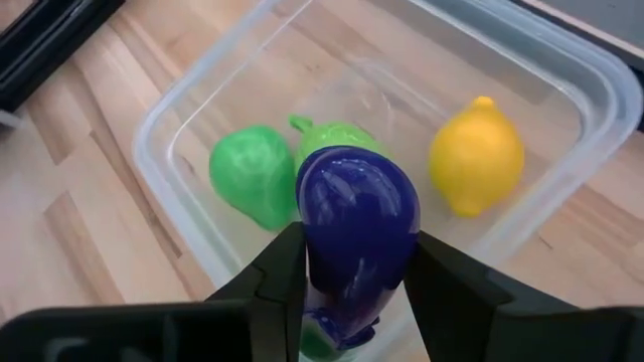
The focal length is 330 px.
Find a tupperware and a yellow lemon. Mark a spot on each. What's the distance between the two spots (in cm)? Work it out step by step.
Tupperware: pixel (378, 64), depth ≈ 22.4 cm
Yellow lemon: pixel (477, 155), depth ≈ 15.1 cm
Offset in the image plane ≈ 7.6 cm
Depth offset = 22.4 - 15.1 = 7.3 cm
Distance = √(offset in the image plane² + depth offset²) = √(7.6² + 7.3²) = 10.5 cm
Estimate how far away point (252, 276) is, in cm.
7.0
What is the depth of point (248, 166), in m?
0.176
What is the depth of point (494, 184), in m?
0.150
